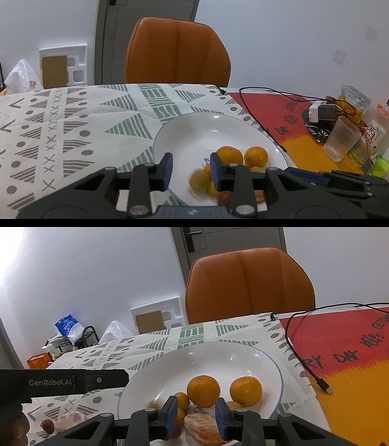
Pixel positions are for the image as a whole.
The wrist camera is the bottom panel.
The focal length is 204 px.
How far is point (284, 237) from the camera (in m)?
1.356
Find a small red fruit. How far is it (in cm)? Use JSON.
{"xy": [47, 425], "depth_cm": 26.6}
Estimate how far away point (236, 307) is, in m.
0.723
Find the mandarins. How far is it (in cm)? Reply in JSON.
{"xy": [203, 390], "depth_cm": 23.9}
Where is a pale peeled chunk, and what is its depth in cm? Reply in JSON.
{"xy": [71, 419], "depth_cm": 26.7}
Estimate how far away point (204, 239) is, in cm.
144.2
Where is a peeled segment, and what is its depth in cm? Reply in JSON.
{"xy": [203, 430], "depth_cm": 19.2}
